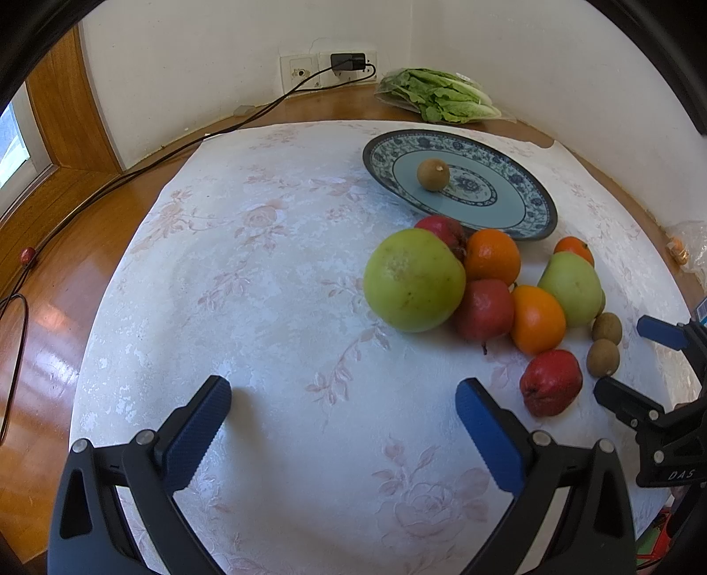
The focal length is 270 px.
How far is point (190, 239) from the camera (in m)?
0.170
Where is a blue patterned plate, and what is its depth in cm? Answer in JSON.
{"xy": [492, 190], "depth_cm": 20.2}
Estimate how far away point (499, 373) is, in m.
0.116
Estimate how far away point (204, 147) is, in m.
0.284
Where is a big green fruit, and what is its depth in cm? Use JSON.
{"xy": [413, 276], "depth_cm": 10.1}
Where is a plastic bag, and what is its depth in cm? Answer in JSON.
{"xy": [445, 98], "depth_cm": 31.3}
